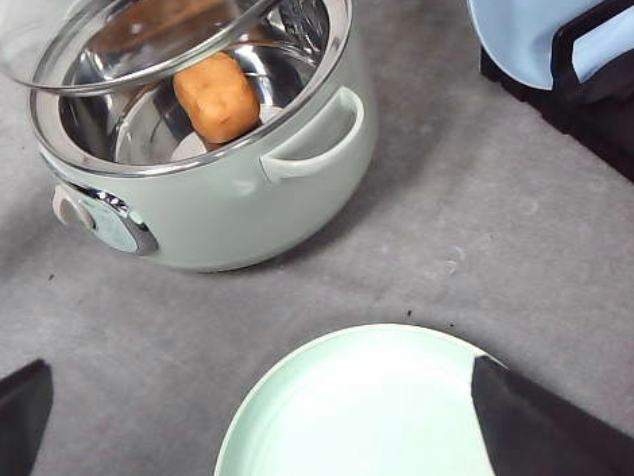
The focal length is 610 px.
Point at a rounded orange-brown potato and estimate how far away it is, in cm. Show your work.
Pixel: (217, 96)
Endpoints: (187, 116), (251, 82)
Size in pixels = √((251 − 187)² + (116 − 82)²) = 72 px
Real size ≈ 5.4 cm
Depth = focal length × real size ÷ size in pixels = 610 × 5.4 ÷ 72 = 45.8 cm
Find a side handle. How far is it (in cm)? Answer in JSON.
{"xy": [314, 139], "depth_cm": 37.6}
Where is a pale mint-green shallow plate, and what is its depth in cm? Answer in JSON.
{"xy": [359, 463], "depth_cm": 36.2}
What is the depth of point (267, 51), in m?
0.487
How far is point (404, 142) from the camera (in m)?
0.495
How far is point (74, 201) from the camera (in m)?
0.412
